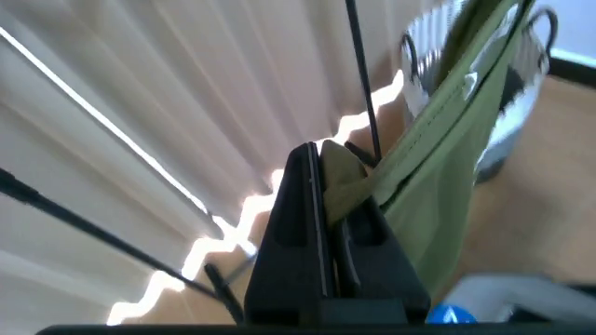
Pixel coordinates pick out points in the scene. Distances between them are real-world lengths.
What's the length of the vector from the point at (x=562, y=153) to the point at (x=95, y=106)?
142.8 centimetres
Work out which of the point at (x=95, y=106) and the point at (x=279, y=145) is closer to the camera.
The point at (x=95, y=106)
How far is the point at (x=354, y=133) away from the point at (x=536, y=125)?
67.4 centimetres
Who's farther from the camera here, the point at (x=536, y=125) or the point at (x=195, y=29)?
The point at (x=536, y=125)
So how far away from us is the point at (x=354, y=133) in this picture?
136.1 centimetres
